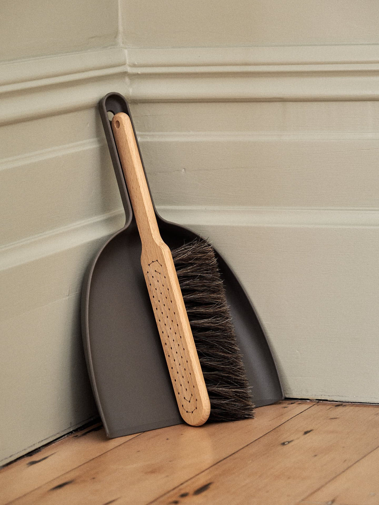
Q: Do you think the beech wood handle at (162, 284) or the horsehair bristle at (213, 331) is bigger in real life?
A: the beech wood handle
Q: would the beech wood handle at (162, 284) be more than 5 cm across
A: nope
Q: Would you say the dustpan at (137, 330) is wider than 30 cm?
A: nope
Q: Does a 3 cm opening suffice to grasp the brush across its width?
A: nope
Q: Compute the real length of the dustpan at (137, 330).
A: around 32.2 cm
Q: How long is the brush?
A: around 31.4 cm
